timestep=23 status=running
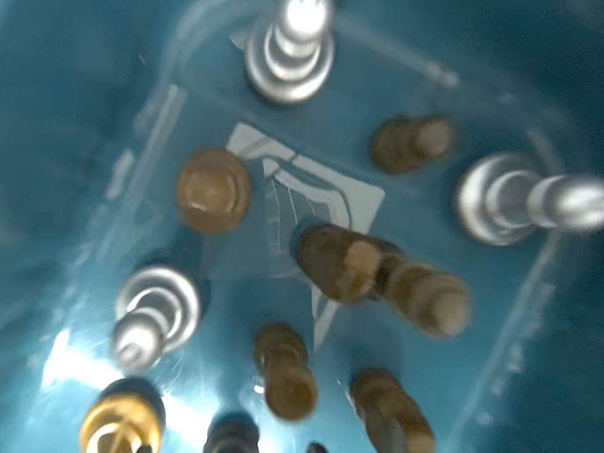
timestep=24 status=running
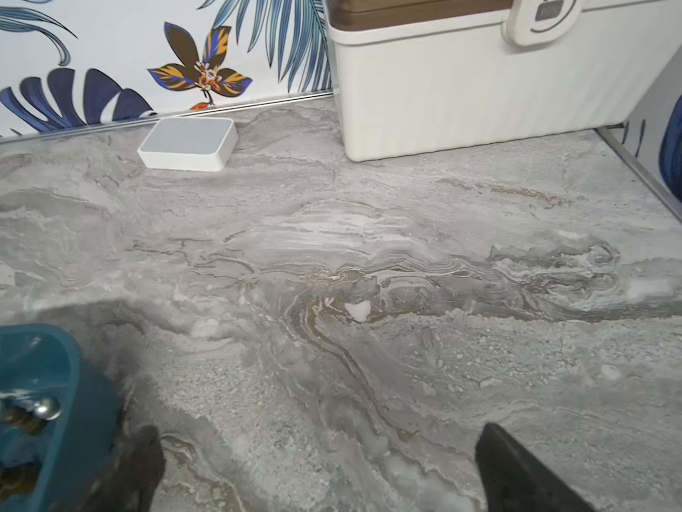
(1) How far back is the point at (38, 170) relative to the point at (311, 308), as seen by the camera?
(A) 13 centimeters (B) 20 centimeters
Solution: (A)
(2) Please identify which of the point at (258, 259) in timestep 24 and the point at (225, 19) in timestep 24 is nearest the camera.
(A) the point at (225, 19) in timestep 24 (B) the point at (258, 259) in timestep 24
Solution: (B)
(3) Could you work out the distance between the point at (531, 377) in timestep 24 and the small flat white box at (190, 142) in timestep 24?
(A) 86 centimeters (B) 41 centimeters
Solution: (B)
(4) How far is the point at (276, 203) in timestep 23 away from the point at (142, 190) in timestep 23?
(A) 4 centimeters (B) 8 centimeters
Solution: (A)
